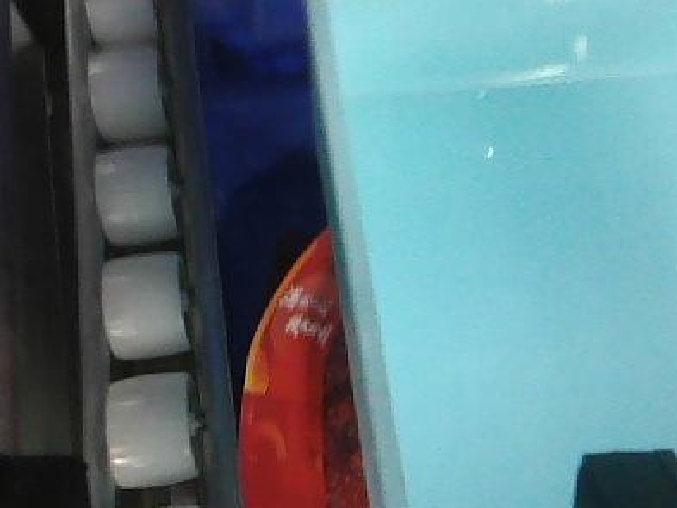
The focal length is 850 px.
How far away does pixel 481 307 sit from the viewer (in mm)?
250

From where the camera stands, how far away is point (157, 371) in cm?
25.7

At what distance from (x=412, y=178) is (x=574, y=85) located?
0.204ft

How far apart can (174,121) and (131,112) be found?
1.5 centimetres

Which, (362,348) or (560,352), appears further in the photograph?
(560,352)

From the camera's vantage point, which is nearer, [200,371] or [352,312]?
[352,312]

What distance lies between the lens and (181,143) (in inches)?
11.03

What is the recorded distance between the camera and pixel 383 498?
0.436ft

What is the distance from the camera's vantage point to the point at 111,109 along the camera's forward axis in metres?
0.282

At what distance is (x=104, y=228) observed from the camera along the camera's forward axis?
0.885ft

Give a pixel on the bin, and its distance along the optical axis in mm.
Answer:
(622,283), 253 mm

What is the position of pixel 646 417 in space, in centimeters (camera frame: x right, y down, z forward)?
(8.7, 4.6, 24.3)

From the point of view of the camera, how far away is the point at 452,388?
0.245 m

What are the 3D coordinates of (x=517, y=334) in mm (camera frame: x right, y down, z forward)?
(52, 23, 247)

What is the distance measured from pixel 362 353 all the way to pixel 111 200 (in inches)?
6.22

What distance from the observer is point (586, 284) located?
0.828ft

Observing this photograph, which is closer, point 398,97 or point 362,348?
point 362,348

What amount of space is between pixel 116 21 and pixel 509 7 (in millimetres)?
135

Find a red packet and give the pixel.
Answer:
(304,458)
